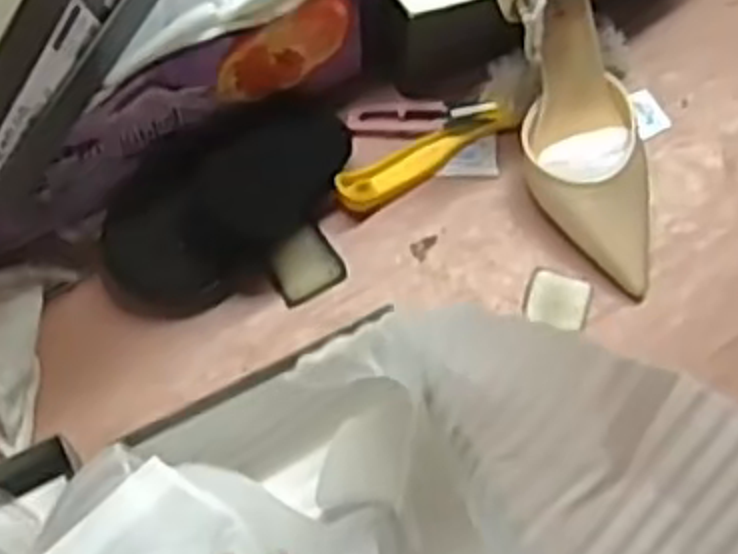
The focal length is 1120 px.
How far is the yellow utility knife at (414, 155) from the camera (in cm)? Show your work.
Edge pixels: (337, 203), (508, 108)
Real size parallel to the image plane ≈ 13.4 cm
Size in pixels = √((508 - 337)² + (203 - 108)²) = 196 px
Distance = focal length · real size / size in pixels = 1120 · 13.4 / 196 = 76.6 cm
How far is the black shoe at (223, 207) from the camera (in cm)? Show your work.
Edge pixels: (103, 282), (349, 134)
Real size parallel to the image plane ≈ 19.0 cm
Size in pixels = √((349 - 103)² + (282 - 134)²) = 287 px
Distance = focal length · real size / size in pixels = 1120 · 19.0 / 287 = 74.1 cm
